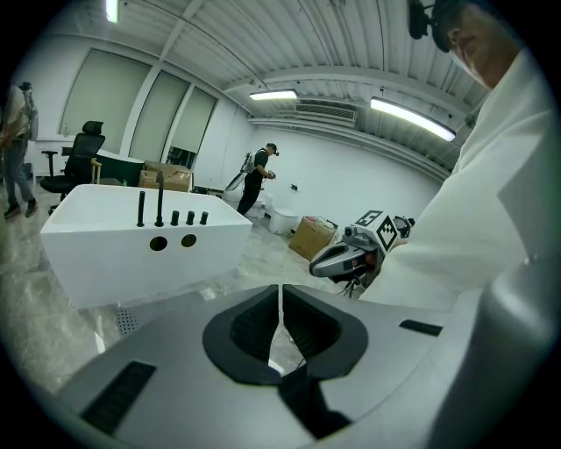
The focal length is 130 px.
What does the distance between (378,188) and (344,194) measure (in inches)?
28.84

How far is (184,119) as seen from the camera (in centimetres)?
226.3

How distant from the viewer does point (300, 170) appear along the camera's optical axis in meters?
3.148

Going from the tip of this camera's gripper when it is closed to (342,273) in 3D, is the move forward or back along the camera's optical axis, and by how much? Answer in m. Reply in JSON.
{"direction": "forward", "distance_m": 0.113}

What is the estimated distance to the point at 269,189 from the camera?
11.847 feet

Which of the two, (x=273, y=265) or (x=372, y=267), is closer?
(x=372, y=267)

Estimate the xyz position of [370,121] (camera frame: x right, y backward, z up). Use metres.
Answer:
(1.713, -1.851, 1.947)

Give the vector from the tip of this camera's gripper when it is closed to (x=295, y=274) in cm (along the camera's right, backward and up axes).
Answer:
(21.4, -167.8, -65.4)

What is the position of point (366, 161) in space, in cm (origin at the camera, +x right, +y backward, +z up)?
(185.1, -238.5, 132.7)

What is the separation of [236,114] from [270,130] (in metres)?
1.116

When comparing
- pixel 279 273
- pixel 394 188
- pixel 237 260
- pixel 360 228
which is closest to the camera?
pixel 360 228

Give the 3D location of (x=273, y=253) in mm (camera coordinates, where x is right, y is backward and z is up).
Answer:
(-97, -2072, -464)

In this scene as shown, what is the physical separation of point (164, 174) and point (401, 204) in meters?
4.384

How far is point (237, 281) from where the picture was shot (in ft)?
4.049

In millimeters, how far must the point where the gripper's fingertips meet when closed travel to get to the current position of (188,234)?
883

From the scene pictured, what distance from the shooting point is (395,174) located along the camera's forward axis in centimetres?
211.8

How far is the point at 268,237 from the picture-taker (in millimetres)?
2547

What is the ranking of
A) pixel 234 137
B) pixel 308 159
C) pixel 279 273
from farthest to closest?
pixel 234 137, pixel 308 159, pixel 279 273

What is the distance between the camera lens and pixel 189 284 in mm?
936

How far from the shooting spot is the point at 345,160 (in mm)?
2603

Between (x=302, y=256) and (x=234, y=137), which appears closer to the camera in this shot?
(x=302, y=256)

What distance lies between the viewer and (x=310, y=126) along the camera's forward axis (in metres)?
2.608

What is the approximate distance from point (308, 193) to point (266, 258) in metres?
1.943

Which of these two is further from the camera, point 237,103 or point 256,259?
point 237,103

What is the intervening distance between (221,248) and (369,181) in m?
2.936

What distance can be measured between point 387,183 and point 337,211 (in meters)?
1.208

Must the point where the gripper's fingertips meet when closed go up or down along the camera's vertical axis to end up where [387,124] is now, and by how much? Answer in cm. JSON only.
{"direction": "up", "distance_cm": 185.7}
